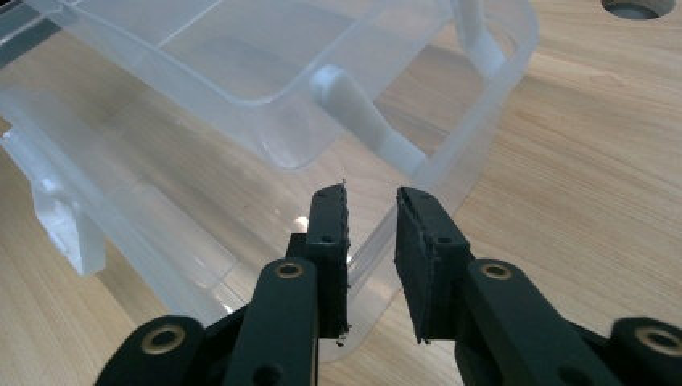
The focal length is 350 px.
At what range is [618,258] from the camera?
0.187m

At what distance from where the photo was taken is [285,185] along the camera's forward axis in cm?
24.9

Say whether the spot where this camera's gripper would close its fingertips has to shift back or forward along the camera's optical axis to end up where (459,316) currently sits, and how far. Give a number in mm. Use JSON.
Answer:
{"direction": "back", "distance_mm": 38}

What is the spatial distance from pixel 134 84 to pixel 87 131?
0.212 ft

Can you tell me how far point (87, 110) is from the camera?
34.1cm

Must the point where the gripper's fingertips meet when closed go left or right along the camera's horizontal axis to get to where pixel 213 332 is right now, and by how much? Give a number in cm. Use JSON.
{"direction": "left", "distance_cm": 3.2}

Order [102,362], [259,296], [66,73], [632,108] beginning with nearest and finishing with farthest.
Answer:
1. [259,296]
2. [102,362]
3. [632,108]
4. [66,73]

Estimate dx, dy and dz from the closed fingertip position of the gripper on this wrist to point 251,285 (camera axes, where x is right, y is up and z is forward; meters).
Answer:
(-0.063, -0.050, 0.102)

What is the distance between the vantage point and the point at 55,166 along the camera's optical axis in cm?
15.5

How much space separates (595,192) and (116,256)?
0.316 m

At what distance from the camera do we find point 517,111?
250 millimetres

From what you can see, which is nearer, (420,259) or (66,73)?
(420,259)

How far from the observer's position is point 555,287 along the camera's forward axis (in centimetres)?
18.5

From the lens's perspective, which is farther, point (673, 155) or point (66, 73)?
point (66, 73)

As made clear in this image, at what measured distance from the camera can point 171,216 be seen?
252 mm

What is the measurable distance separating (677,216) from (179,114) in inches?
14.19

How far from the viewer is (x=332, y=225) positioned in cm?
8.3

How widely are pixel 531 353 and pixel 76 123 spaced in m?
0.408

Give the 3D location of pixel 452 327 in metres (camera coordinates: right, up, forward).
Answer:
(0.025, -0.030, 0.077)

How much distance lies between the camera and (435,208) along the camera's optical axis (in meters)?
0.089

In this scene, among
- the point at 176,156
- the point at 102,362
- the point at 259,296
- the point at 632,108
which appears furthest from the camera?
the point at 176,156

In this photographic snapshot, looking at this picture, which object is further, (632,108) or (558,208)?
(632,108)

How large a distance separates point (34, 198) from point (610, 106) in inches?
14.58

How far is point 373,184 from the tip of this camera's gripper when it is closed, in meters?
0.126

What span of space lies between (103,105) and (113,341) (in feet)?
0.779

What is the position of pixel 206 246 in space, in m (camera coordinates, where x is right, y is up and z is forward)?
(-0.089, -0.036, 0.234)

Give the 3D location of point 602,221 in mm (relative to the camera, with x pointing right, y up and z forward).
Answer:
(150, -16, 199)
